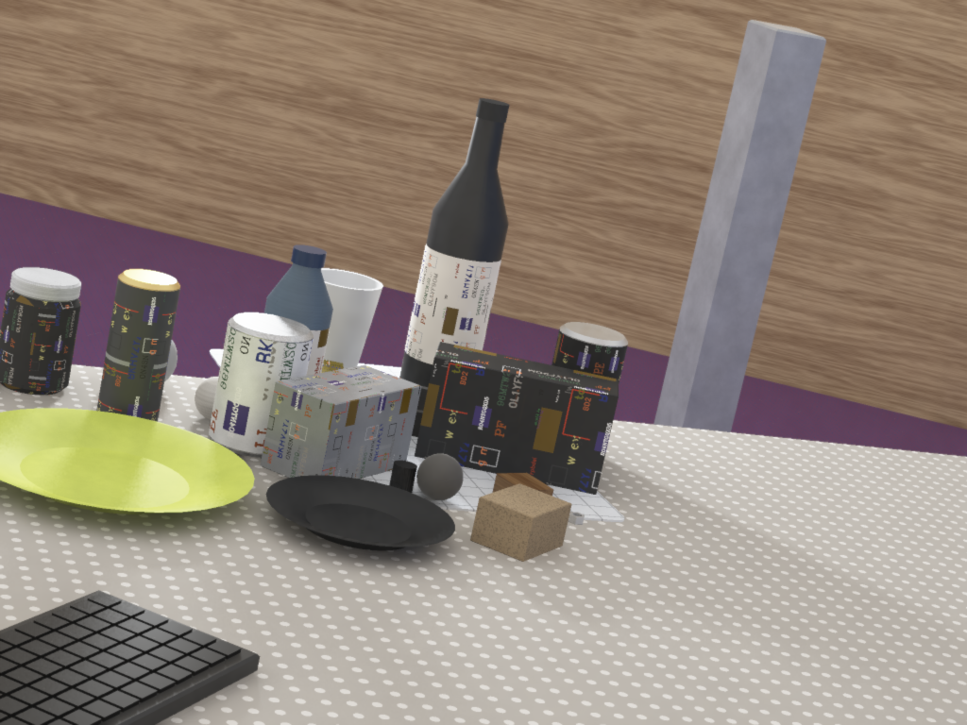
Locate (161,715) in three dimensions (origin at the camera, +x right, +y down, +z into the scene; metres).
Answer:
(-0.194, 0.212, 1.220)

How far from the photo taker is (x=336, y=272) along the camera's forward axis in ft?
6.71

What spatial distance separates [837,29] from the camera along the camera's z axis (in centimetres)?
498.7

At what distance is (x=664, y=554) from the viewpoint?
5.631 feet

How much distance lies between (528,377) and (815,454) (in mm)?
451

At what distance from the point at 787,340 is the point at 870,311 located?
22.1 centimetres

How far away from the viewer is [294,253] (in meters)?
1.80

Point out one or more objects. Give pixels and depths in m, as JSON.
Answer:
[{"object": "plate", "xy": [117, 463], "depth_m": 1.647}, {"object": "bottle", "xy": [461, 252], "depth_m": 1.968}]

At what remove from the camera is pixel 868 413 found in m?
5.08

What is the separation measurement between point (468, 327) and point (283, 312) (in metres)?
0.26

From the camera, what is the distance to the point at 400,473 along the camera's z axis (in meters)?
1.72

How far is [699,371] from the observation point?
3.49 m

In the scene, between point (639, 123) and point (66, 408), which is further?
point (639, 123)

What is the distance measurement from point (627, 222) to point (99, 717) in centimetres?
409.0

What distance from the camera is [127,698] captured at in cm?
120.9

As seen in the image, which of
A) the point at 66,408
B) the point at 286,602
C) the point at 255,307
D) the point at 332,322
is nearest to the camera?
the point at 286,602

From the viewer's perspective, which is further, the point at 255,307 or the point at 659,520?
the point at 255,307

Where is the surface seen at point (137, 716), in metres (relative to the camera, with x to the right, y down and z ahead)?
(-0.204, 0.209, 1.197)
